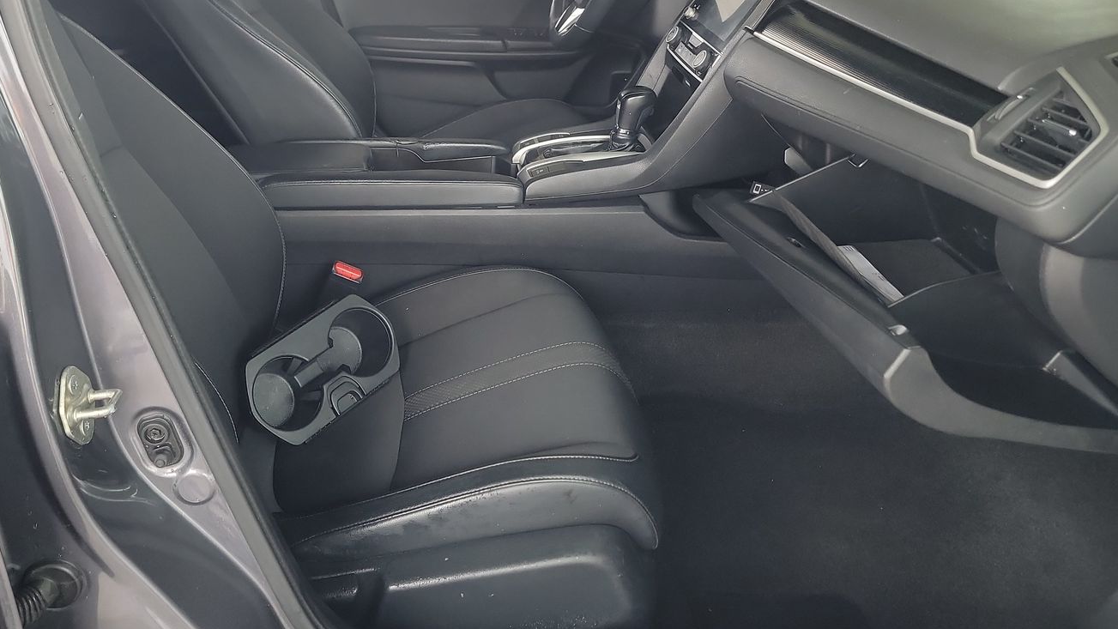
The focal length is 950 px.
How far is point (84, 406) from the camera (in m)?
0.653
